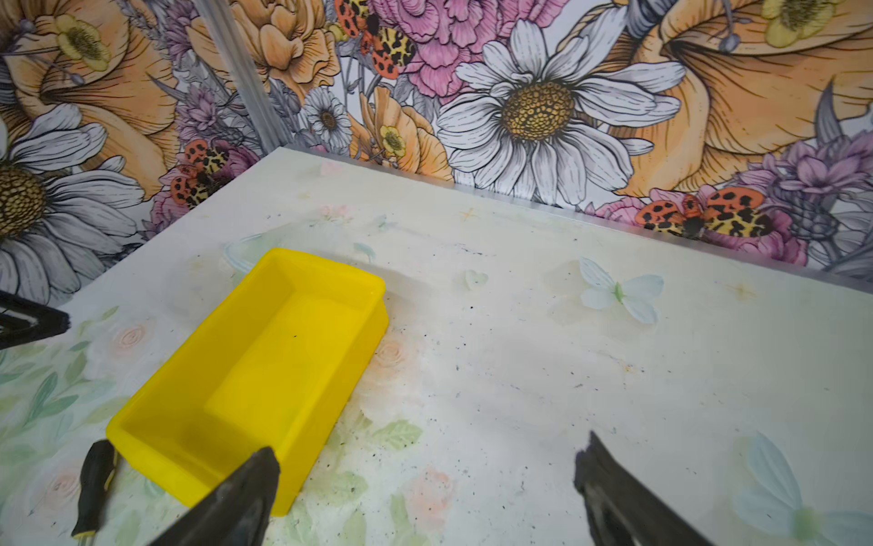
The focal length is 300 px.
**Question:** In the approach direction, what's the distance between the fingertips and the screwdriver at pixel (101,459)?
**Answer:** I'd say 6.1 in.

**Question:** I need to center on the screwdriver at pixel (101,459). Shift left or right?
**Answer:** Easy: left.

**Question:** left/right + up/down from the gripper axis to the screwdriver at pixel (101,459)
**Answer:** Move 13.6 in left and 8.3 in down.

